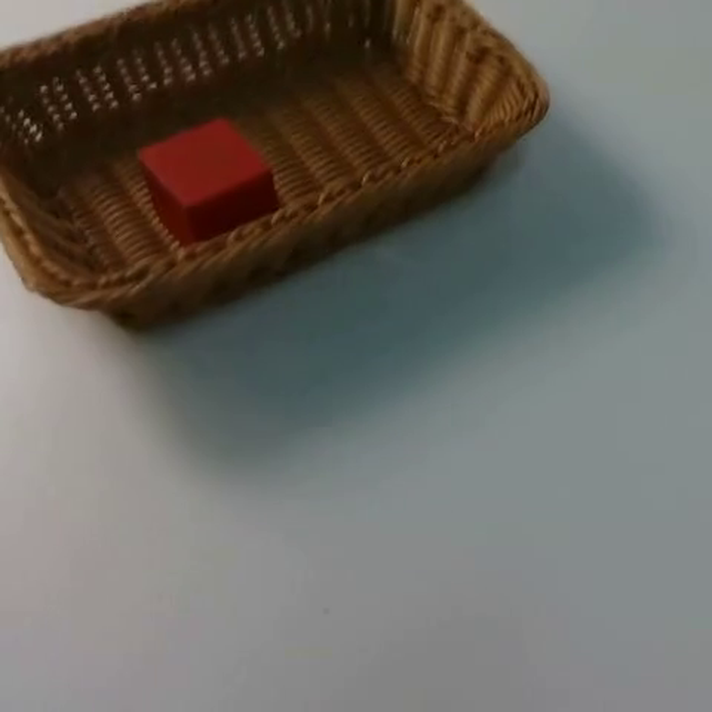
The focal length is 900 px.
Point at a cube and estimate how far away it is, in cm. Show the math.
Pixel: (206, 178)
Edge pixels: (155, 203), (261, 157)
Size in the image = sqrt((261 - 155)**2 + (203 - 157)**2) = 116 px
Physical size ~ 6.4 cm
Depth = focal length * physical size / size in the image = 900 * 6.4 / 116 = 49.7 cm
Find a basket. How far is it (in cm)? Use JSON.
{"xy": [488, 76], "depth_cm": 52.9}
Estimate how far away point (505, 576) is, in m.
0.422
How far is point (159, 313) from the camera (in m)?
0.468
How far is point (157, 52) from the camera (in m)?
0.535
